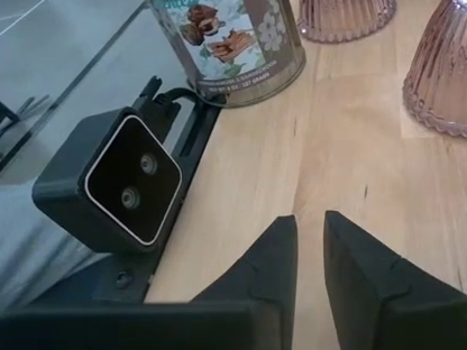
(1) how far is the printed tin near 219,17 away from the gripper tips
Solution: Around 12.6 cm
